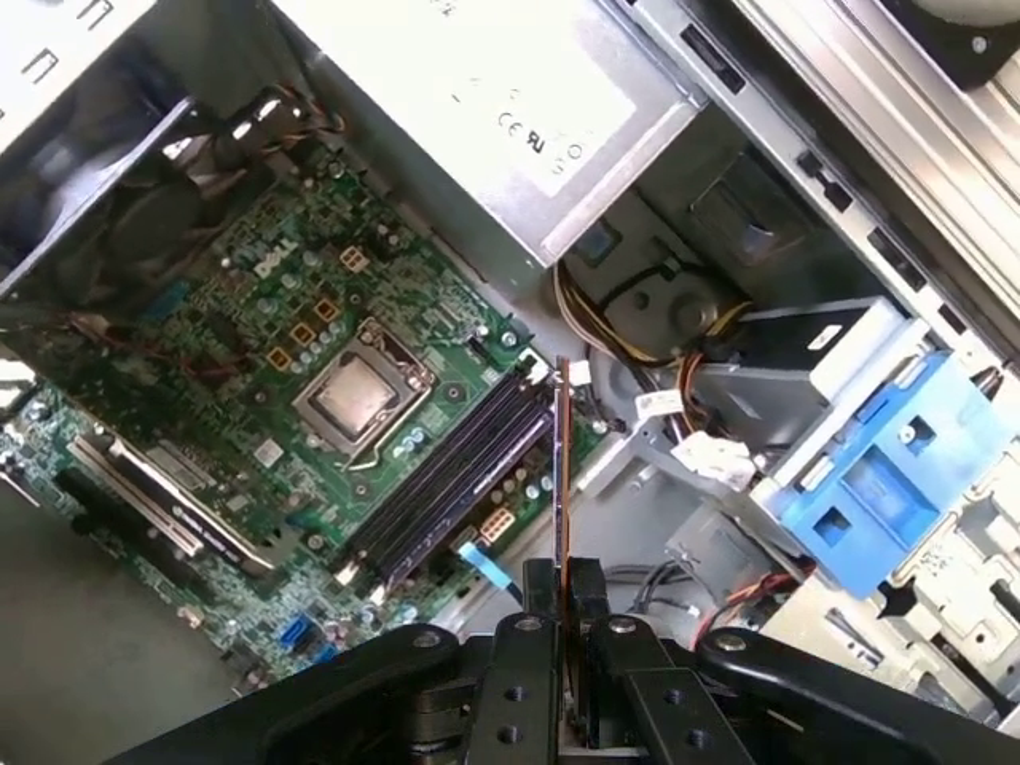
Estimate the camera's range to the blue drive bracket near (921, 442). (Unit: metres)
It's 0.219 m away.
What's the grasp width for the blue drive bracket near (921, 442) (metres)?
0.044 m or so.
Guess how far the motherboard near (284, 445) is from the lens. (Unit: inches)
The camera is 13.7 in from the motherboard near (284, 445).
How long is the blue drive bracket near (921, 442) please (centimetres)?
It's about 8.2 cm long.
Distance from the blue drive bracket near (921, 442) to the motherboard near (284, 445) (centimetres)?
It's about 30.0 cm.
